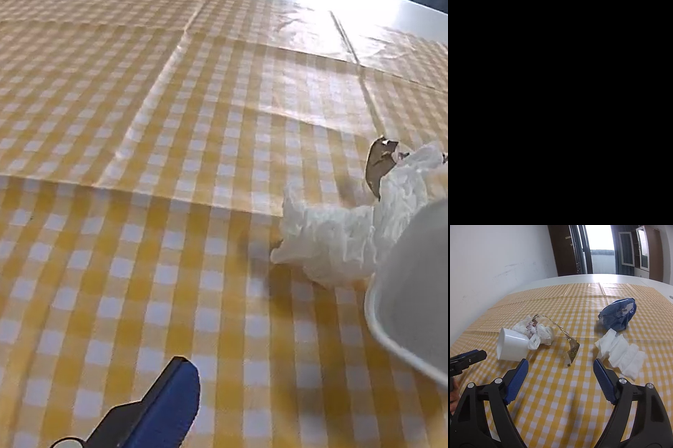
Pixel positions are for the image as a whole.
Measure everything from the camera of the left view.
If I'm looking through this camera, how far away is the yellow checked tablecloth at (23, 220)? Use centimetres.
21.4cm or so.
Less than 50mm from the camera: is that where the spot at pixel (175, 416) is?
no
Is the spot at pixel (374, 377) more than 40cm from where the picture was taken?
no
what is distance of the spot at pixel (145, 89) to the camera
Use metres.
0.330m.
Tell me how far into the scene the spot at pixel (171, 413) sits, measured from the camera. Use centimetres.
I'd estimate 9.9cm.
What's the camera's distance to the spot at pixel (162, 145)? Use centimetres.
The depth is 27.6cm.
